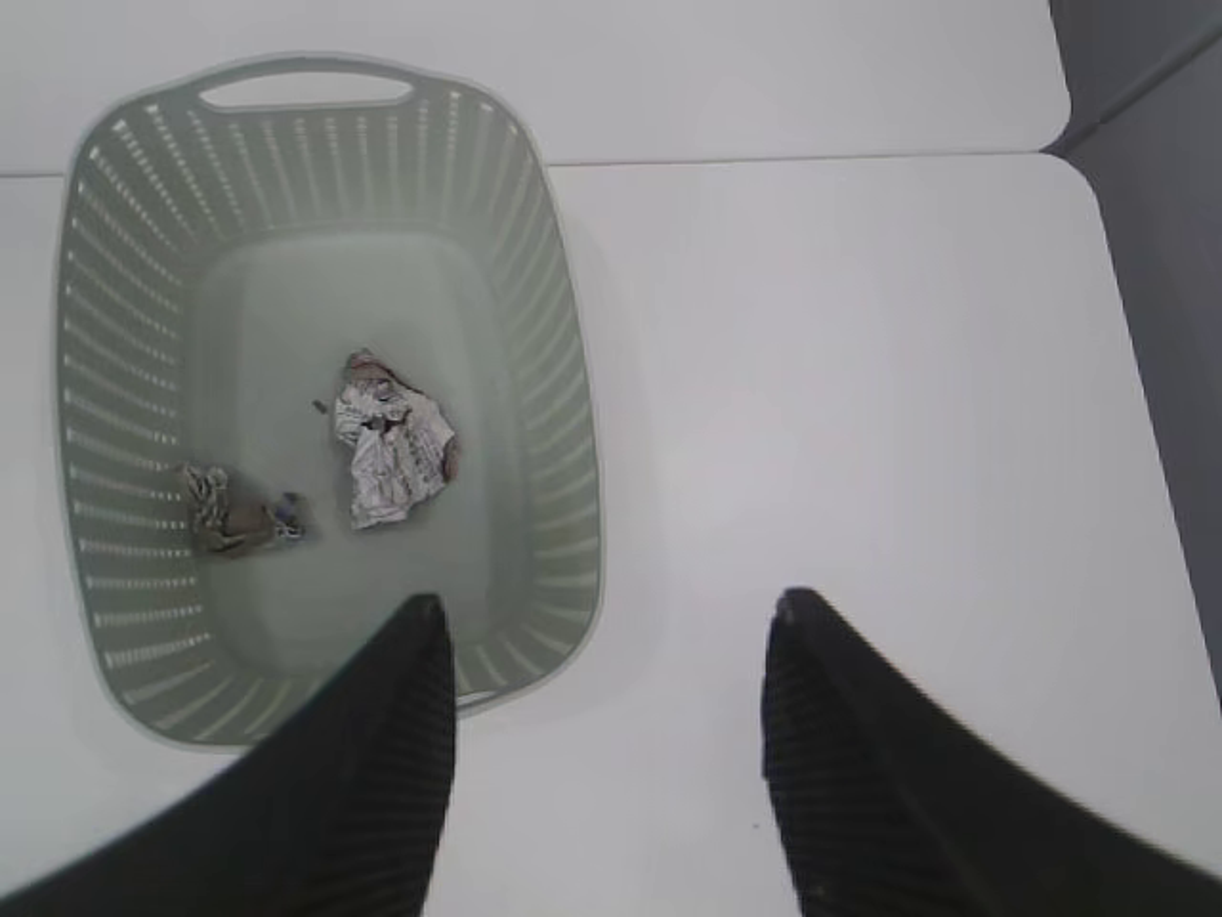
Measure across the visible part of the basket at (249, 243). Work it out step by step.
True span ≈ 16.1 cm
Edge pixels: (61, 433), (581, 349)
Span in the image = √((581 − 61)² + (433 − 349)²) = 527 px
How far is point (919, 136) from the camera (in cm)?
46.3
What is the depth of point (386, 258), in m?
0.399
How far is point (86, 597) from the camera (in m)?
0.269
